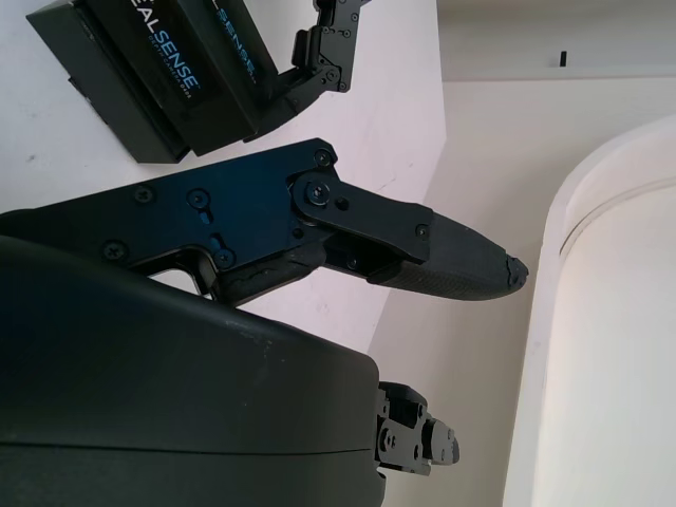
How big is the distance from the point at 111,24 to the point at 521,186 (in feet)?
3.494

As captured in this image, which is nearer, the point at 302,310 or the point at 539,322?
the point at 302,310

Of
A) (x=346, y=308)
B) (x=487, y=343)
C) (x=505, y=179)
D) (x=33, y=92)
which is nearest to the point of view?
(x=33, y=92)

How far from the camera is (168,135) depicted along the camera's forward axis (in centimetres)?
24.0

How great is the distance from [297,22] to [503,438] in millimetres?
804

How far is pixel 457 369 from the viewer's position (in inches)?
35.36

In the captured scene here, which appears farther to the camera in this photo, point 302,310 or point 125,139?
point 302,310

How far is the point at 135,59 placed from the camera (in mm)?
212

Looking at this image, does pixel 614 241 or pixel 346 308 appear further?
pixel 614 241

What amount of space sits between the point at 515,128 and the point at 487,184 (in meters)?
0.216

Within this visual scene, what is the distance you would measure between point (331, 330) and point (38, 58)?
48.1cm

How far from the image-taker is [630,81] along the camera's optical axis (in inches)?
45.12

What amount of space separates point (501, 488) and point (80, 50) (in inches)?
35.13

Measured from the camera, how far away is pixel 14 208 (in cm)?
21.5

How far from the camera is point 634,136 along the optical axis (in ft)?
2.895

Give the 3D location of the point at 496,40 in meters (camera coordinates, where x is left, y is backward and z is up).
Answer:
(-0.533, -1.460, 0.758)

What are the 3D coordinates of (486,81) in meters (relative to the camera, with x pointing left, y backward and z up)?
(-0.451, -1.331, 0.556)

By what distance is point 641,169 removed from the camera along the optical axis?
0.939 m

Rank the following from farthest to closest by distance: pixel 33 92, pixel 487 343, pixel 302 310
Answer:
pixel 487 343 → pixel 302 310 → pixel 33 92

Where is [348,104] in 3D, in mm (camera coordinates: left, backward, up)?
(-2, -527, 191)

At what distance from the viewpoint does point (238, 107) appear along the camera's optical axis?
0.754ft

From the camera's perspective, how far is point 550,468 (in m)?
0.770

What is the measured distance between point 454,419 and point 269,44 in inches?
30.32
